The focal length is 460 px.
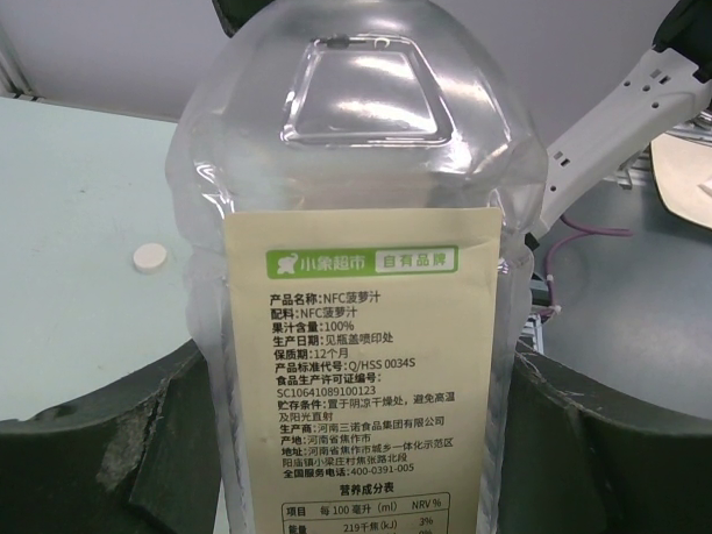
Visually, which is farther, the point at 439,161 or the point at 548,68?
the point at 548,68

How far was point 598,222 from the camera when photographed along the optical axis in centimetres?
66.4

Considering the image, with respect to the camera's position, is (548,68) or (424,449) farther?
(548,68)

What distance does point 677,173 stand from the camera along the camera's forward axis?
0.723 meters

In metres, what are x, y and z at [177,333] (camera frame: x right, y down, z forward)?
(-0.201, 0.075, 0.512)

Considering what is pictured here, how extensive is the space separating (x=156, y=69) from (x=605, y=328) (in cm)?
76.7

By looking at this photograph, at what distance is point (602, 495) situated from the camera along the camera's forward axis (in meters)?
0.067

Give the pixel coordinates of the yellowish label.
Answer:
(361, 376)

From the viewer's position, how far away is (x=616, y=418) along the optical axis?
0.071 metres

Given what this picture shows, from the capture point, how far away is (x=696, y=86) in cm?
37.4

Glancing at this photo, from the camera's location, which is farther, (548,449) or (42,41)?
(42,41)

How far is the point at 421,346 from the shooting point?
93 mm

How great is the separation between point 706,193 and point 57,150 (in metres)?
0.996

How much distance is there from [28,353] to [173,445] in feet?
1.669

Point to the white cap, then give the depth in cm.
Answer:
(149, 257), 56.2 cm

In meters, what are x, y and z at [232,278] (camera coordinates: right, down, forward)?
(-0.024, 0.002, 0.088)

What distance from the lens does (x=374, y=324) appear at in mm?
91

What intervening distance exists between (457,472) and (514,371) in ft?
0.087

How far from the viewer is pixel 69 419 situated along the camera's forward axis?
7.3cm
